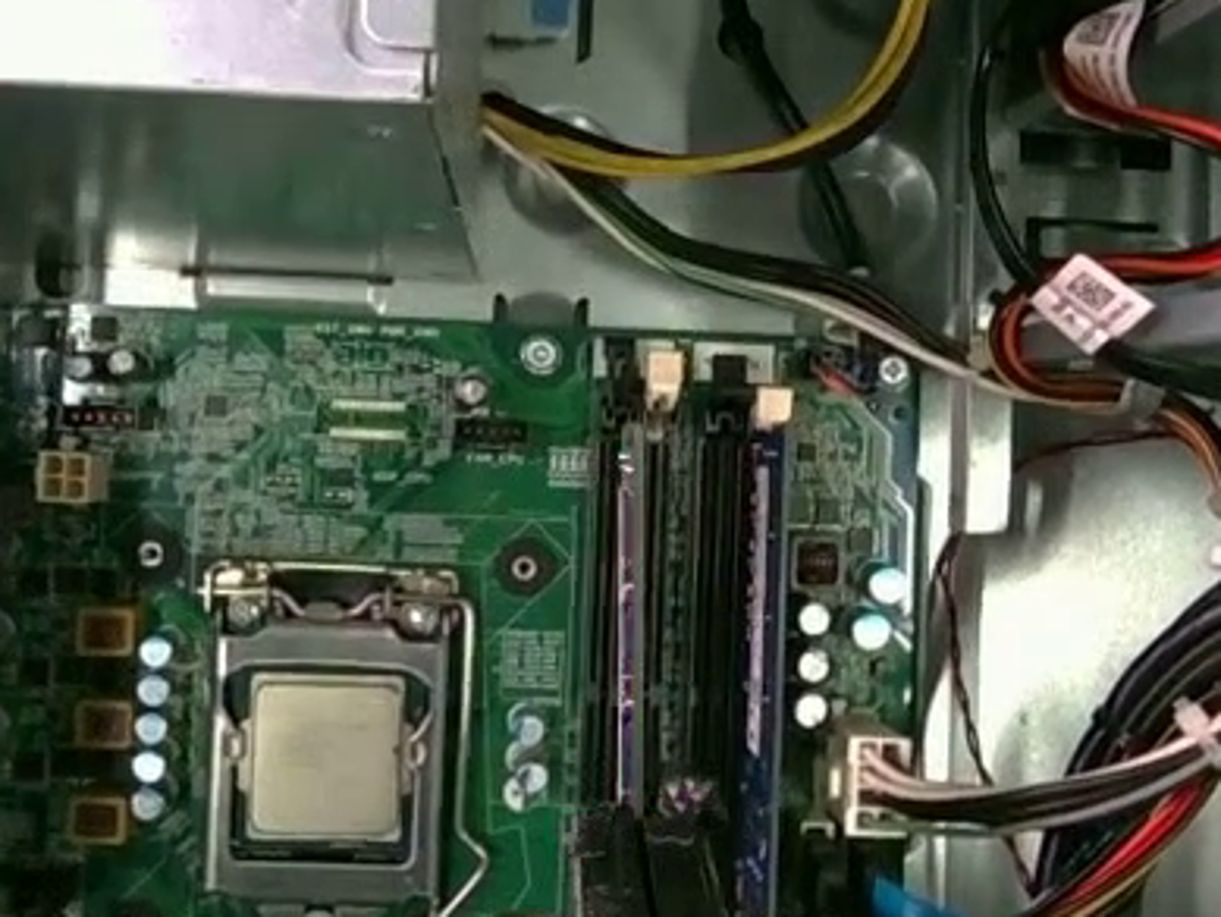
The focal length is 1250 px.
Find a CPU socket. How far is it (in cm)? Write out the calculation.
Pixel: (340, 708)
Edges: (327, 905), (340, 569)
Size in pixels = √((340 − 327)² + (905 − 569)²) = 336 px
Actual size ≈ 6.6 cm
Depth = focal length × actual size ÷ size in pixels = 1250 × 6.6 ÷ 336 = 24.6 cm
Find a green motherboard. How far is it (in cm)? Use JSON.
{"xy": [123, 588], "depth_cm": 24.9}
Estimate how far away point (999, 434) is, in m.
0.26
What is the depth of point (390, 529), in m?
0.25
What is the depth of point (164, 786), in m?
0.25
